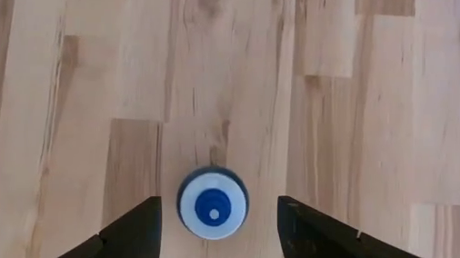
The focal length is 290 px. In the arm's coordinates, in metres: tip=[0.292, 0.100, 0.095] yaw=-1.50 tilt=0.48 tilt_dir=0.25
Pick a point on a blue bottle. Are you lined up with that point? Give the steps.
Blue bottle: pixel (212, 203)
Where the gripper would land: (222, 206)
Gap right in the image ≈ -0.004 m
Gap up in the image ≈ 0.001 m
Image right, in the arm's axes = (cos(yaw), sin(yaw)) = (cos(-1.50), sin(-1.50)) = (0.071, -0.997)
Image up, in the arm's axes = (-sin(yaw), cos(yaw)) = (0.997, 0.071)
Move = gap right * image right + gap up * image up = -0.004 * (0.071, -0.997) + 0.001 * (0.997, 0.071) = (0.001, 0.004) m
Target = tip + move = (0.292, 0.100) + (0.001, 0.004) = (0.293, 0.104) m
Distance to move = sqrt(0.001^2 + 0.004^2) = 0.004 m
Lined up (within 0.02 m)? 0.004 < 0.02, so yes
